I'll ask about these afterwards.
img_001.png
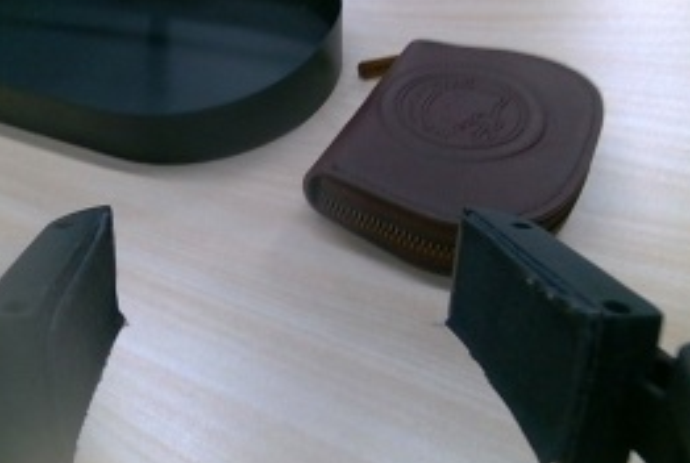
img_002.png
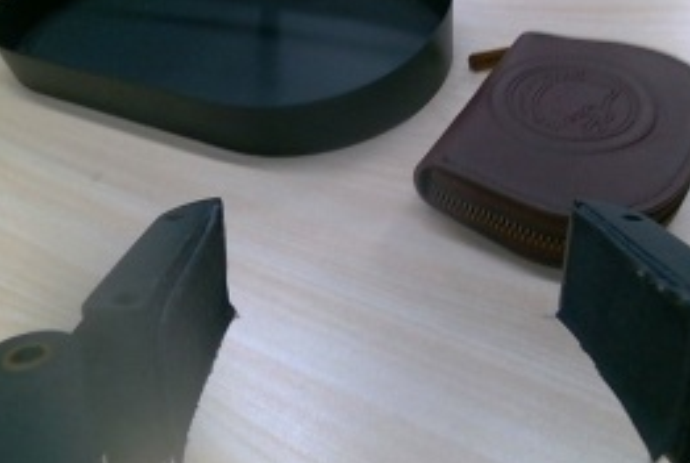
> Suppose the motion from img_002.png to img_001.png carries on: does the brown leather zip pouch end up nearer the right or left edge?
left
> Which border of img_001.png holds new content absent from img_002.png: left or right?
right
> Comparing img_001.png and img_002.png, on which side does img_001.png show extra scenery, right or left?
right
